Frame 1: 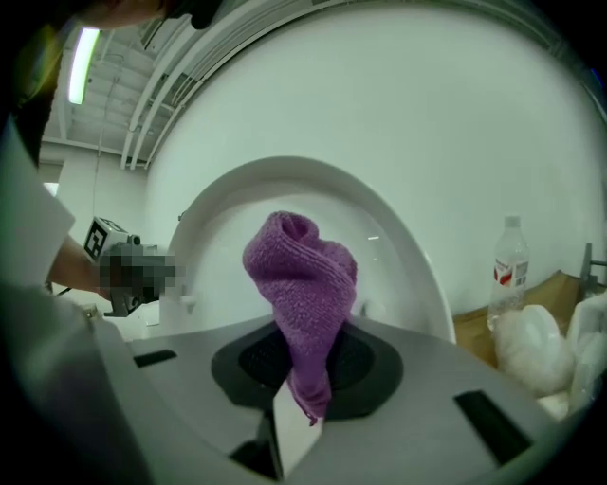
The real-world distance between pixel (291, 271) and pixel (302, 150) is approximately 16.4 inches.
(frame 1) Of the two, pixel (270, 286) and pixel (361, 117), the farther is pixel (361, 117).
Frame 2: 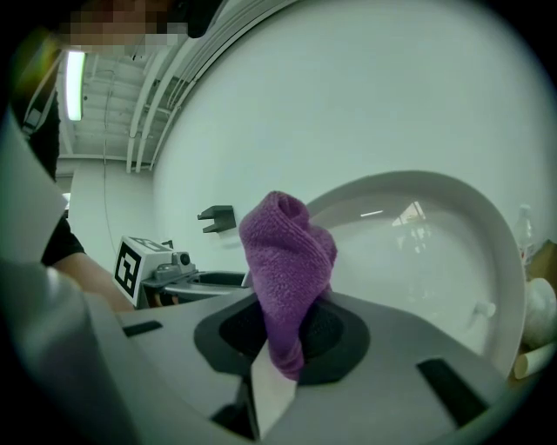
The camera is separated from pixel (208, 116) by 25.8 inches.
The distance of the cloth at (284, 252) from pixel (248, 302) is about 1.6 inches.
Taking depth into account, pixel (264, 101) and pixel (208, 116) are 19.5 inches apart.
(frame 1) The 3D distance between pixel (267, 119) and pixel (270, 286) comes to 24.2 inches.
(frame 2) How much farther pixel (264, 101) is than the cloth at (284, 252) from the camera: 13.9 inches.
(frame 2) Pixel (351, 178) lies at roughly 12.2 inches from the camera.
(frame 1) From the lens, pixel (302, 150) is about 15.0 inches away.
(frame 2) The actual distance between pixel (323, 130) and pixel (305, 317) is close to 17.2 inches.
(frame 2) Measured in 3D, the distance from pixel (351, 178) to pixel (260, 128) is 15.3 inches.
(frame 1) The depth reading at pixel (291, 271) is 3.2 inches.
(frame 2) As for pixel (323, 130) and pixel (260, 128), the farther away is pixel (260, 128).
